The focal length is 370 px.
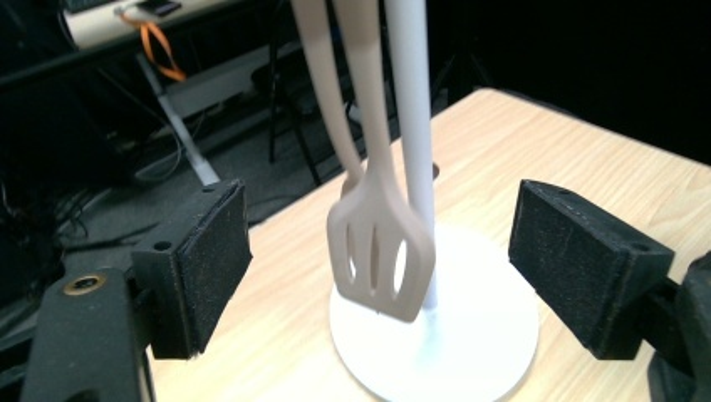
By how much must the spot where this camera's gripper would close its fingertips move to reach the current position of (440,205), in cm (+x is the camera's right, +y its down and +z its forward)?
(10.4, 0.3, 37.7)

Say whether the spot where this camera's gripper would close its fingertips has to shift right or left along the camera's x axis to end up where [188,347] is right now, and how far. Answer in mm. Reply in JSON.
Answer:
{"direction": "left", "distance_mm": 44}

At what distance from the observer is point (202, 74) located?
156.5cm

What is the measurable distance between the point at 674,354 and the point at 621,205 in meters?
0.466

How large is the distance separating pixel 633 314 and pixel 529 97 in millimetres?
1675

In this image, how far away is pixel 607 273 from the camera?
0.239ft

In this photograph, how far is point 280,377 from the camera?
0.357m

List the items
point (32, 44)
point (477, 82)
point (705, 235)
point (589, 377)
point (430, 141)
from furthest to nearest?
point (477, 82) → point (32, 44) → point (705, 235) → point (589, 377) → point (430, 141)

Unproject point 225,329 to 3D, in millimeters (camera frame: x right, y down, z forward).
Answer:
(-144, 142, 402)

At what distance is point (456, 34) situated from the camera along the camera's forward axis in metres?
1.444

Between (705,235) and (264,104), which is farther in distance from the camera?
(264,104)

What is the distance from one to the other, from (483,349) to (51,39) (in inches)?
60.43

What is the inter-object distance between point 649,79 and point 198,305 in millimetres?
1462

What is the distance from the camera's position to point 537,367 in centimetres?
33.0

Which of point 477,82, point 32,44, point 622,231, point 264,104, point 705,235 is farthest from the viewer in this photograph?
point 264,104

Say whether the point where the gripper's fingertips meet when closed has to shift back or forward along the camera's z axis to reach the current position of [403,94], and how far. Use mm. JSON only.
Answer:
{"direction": "forward", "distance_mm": 96}

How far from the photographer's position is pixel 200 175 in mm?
1630

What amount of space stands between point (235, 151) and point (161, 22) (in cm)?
91.8

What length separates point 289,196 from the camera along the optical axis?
1.491 m

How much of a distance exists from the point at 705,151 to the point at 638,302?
1.456m

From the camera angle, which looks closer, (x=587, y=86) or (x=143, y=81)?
(x=587, y=86)

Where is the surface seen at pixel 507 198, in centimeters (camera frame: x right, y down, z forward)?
(20.1, -0.4, 48.0)

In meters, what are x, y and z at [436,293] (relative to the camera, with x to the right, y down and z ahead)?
(0.081, 0.092, 0.363)

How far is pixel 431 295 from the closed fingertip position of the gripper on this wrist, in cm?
27.3

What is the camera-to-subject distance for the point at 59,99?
1.239 metres

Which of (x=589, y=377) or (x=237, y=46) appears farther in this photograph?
(x=237, y=46)

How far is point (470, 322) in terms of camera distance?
0.358 metres
